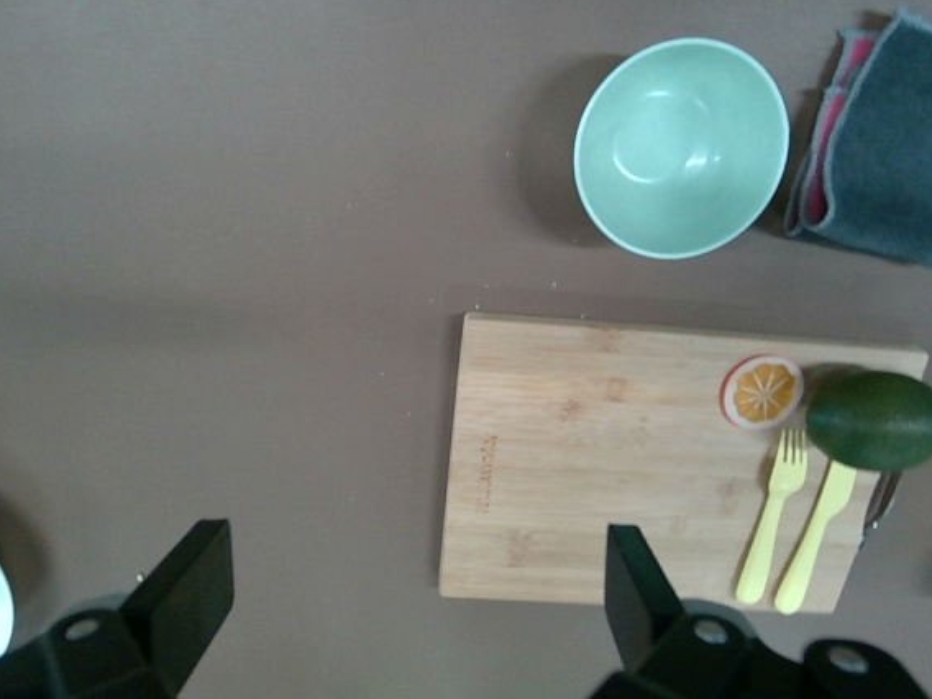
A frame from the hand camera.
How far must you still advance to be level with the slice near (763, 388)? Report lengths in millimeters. The slice near (763, 388): 273 millimeters.
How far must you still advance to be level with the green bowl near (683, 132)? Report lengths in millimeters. The green bowl near (683, 132): 237 millimeters.
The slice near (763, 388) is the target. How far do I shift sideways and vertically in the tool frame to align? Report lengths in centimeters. Shift 22.0 centimeters to the right and 2.8 centimeters down.
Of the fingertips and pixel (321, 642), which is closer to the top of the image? The fingertips are nearer the top of the image than pixel (321, 642).
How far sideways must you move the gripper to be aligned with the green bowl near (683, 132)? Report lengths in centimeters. About 14.5 centimeters to the right.
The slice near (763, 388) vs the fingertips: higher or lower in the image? The slice near (763, 388) is higher in the image.
